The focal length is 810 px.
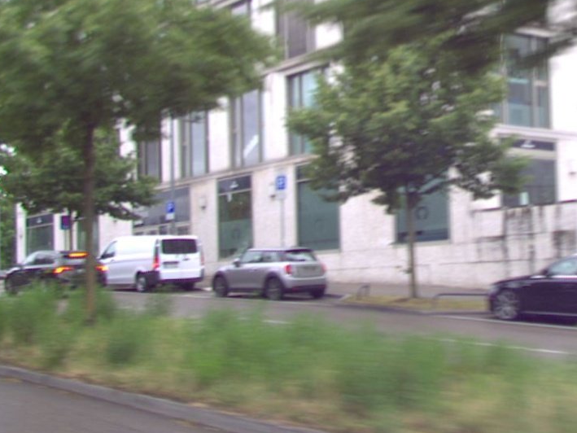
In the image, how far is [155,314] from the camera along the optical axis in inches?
425

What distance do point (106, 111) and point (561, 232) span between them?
15.4m

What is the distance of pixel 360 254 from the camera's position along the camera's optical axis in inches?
1196

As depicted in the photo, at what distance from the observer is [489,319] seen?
16.6 meters

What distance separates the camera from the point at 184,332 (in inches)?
424

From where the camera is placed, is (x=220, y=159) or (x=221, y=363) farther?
(x=220, y=159)

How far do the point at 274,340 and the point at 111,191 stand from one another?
2527cm

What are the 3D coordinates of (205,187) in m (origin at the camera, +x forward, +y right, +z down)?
(38.66, -3.64, -1.26)

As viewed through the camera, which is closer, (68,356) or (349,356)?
(349,356)

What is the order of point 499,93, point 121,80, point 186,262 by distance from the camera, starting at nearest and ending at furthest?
point 121,80 → point 499,93 → point 186,262

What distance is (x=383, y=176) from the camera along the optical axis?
66.4 feet

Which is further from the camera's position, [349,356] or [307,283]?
[307,283]

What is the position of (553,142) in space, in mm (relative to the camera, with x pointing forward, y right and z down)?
(27965, 9446, -2597)

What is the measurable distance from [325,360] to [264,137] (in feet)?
94.2

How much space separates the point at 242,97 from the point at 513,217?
15.6 m

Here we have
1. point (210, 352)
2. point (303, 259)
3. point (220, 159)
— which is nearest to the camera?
point (210, 352)

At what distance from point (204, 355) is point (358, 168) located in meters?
11.6

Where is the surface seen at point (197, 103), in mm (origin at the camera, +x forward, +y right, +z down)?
(12686, -1310, -1636)

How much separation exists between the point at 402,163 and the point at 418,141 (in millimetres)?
1055

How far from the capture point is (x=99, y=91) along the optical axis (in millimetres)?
10966

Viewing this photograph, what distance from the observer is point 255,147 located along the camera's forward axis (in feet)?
123

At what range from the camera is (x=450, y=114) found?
1816 cm

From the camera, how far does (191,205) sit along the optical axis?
39.6m
